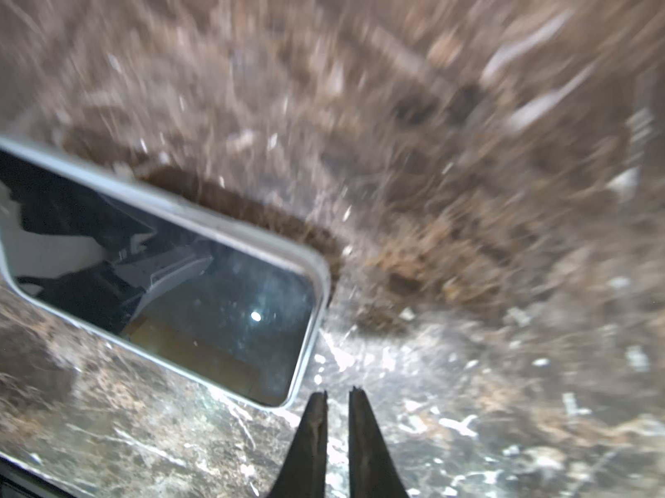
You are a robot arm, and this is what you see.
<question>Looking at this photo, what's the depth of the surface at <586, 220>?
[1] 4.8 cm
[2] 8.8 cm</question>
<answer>[2] 8.8 cm</answer>
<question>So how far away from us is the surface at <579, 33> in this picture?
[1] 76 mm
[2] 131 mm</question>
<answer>[1] 76 mm</answer>
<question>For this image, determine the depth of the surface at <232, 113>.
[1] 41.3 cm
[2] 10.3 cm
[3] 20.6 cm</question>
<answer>[2] 10.3 cm</answer>
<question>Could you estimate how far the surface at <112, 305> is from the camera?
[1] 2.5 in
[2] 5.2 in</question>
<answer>[2] 5.2 in</answer>
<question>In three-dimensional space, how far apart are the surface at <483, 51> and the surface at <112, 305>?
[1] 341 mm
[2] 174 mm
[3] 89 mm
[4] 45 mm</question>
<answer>[2] 174 mm</answer>
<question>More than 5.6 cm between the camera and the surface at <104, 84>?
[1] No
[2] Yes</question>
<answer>[2] Yes</answer>
